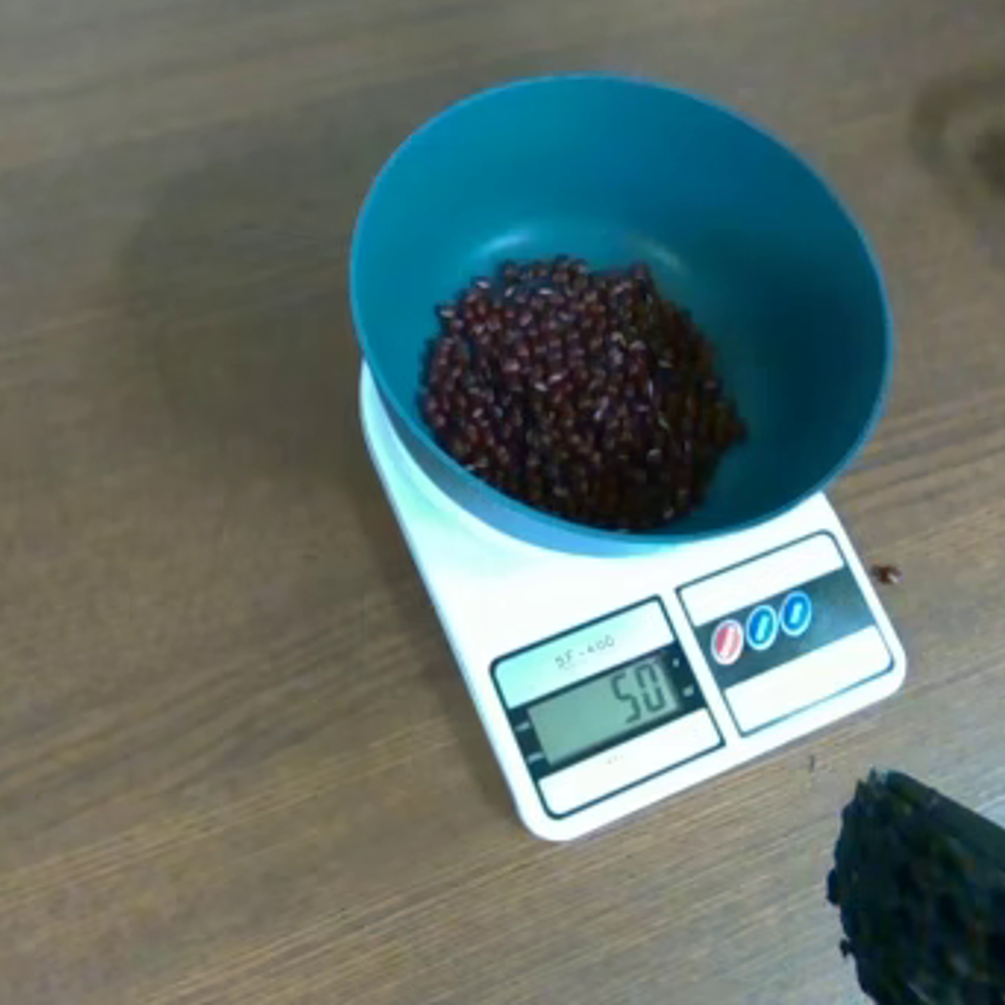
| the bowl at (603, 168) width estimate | 16.5 centimeters. |
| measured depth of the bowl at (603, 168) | 35.2 centimeters. |
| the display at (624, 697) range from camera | 32.6 centimeters. |
